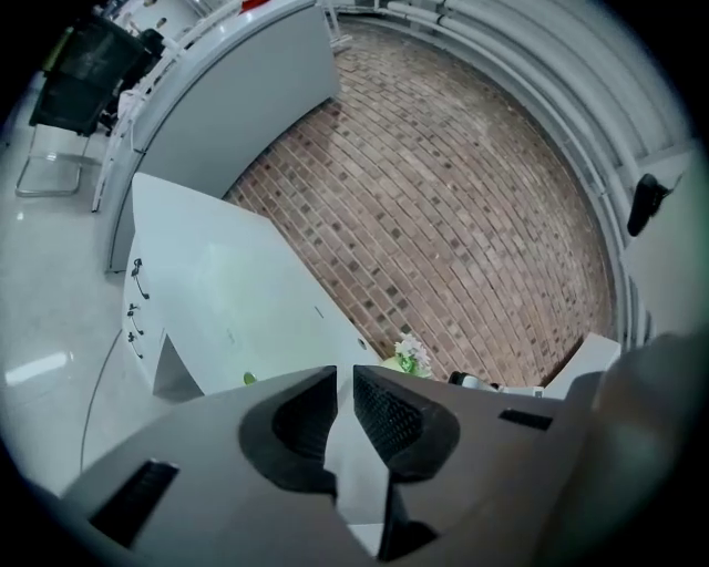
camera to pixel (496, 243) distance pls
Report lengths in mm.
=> approximately 632 millimeters
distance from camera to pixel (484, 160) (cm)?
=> approximately 59.2 centimeters
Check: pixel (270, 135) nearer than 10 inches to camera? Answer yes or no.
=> no
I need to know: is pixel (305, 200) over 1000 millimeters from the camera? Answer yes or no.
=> no
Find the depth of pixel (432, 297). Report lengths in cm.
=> approximately 70.5 centimeters
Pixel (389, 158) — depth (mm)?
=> approximately 668 millimeters
